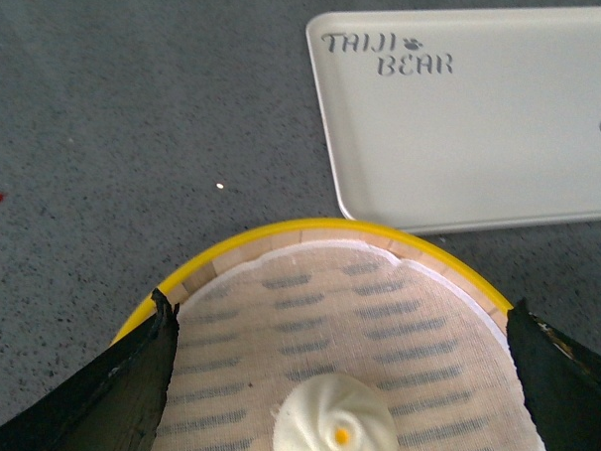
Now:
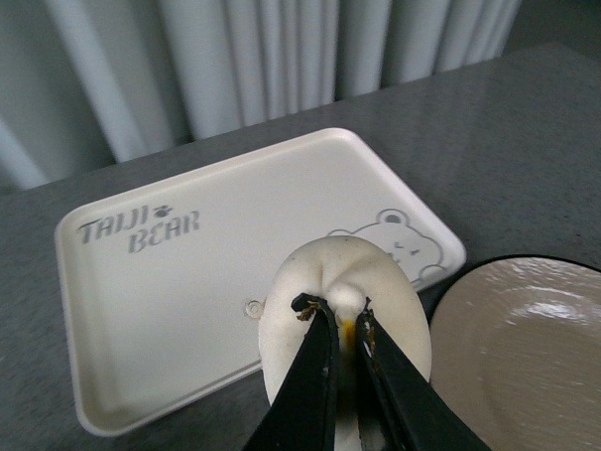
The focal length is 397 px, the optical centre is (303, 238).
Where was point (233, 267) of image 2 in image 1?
[490, 122]
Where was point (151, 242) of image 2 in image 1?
[401, 71]
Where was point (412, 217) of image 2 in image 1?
out of view
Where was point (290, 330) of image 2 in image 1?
moved
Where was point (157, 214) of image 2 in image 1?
[406, 45]
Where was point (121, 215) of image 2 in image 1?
[368, 35]
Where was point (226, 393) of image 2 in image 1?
[485, 239]
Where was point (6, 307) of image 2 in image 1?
[252, 88]
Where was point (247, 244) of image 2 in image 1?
[506, 105]
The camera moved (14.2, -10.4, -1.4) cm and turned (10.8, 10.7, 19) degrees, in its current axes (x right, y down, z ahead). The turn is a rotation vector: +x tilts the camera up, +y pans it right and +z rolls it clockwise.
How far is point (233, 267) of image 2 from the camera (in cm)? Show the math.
Match in image 1: (490, 122)
Lens distortion: small
Corrected for the turn = (490, 122) rotated by (-10.8, -10.7, -19) degrees = (370, 166)
Parallax in x = 370 - 233 = 137 px
Pixels from centre = 370 - 303 = 67 px
Depth = (focal length · move right - pixels from centre · move ahead) / parallax = (397 · 14.2 - 67 · (-1.4)) / 137 = (5637.4 - (-93.8)) / 137 = 5731.2 / 137 = 41.8 cm
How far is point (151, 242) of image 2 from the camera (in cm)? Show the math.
Match in image 1: (401, 71)
Lens distortion: small
Corrected for the turn = (401, 71) rotated by (-10.8, -10.7, -19) degrees = (280, 145)
Parallax in x = 280 - 151 = 129 px
Pixels from centre = 280 - 303 = -23 px
Depth = (focal length · move right - pixels from centre · move ahead) / parallax = (397 · 14.2 - (-23) · (-1.4)) / 129 = (5637.4 - 32.2) / 129 = 5605.2 / 129 = 43.5 cm
